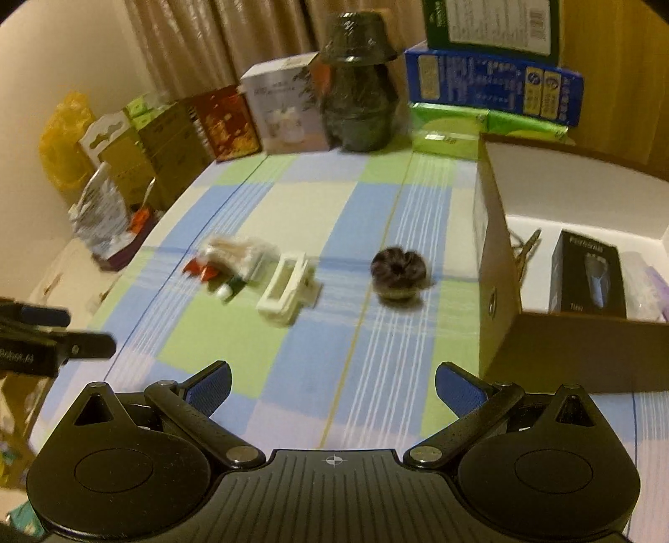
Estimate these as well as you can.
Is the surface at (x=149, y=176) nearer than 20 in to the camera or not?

no

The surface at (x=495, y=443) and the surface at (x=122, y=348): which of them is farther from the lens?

the surface at (x=122, y=348)

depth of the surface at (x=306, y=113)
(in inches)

19.4 in

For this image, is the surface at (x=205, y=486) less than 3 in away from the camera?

yes

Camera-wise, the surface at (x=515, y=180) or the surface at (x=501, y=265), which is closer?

the surface at (x=501, y=265)

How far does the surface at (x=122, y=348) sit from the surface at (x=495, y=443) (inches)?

16.5 in

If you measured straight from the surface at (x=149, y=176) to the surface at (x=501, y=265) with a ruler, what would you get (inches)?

49.1 in

